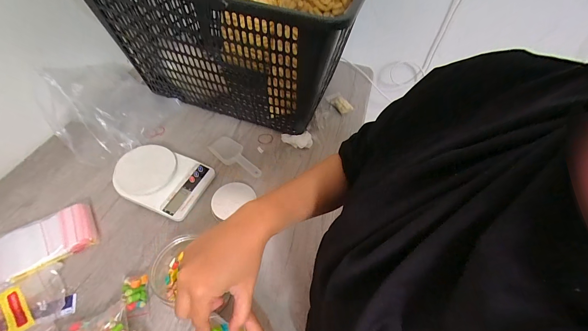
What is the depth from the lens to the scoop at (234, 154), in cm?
58.4
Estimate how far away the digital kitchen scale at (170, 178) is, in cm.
54.4
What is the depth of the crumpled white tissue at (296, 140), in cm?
64.9
